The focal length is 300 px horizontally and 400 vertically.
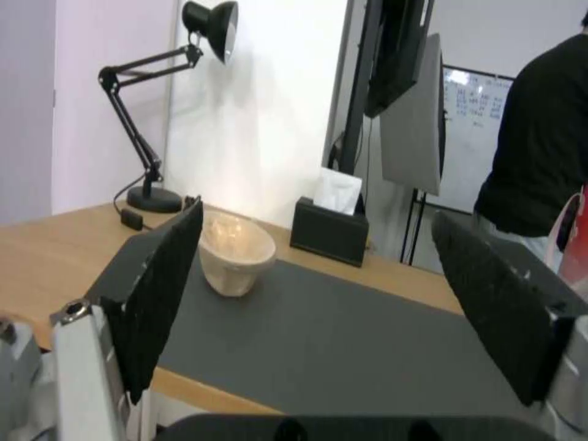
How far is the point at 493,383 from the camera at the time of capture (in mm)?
447

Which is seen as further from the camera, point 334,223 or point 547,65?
point 547,65

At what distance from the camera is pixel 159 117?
0.947 meters

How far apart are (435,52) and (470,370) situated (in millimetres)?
1484

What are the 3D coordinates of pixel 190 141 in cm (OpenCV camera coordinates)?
(-33.4, -19.4, 97.4)

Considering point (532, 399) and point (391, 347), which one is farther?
point (391, 347)

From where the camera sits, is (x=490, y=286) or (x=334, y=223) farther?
(x=334, y=223)

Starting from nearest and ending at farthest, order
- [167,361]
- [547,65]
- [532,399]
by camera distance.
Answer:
[532,399], [167,361], [547,65]

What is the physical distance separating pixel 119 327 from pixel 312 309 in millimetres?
465

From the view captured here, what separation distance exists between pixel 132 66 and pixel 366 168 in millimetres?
2502

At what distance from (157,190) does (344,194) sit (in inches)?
21.44

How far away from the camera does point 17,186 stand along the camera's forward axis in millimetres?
911

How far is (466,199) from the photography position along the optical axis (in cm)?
255.7

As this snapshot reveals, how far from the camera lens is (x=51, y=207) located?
1035mm

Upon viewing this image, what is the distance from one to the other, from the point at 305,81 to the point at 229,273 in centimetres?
60.2

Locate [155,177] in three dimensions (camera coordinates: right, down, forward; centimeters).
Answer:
(-37.8, -8.8, 82.5)

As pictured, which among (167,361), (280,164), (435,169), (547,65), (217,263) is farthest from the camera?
(435,169)

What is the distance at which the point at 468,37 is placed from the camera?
2477 mm

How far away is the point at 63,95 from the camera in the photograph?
0.982 meters

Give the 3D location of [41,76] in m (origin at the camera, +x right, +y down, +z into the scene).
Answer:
(-0.783, -0.335, 0.925)

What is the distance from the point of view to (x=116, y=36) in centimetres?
93.8

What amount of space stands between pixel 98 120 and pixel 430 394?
1.092 m

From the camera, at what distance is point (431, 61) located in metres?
1.611
